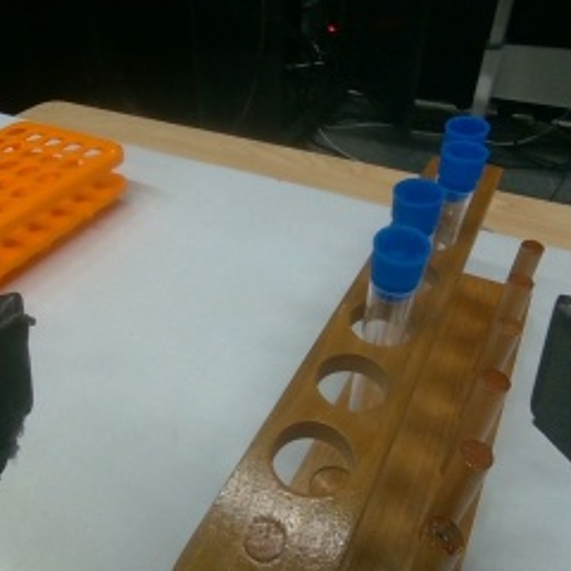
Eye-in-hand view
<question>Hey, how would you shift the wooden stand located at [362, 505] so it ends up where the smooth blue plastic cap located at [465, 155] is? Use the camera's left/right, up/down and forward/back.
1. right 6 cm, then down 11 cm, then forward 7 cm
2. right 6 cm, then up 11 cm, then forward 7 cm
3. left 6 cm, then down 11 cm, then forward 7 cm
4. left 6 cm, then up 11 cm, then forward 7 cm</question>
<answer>2</answer>
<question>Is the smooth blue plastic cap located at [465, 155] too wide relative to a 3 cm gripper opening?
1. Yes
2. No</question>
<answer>2</answer>
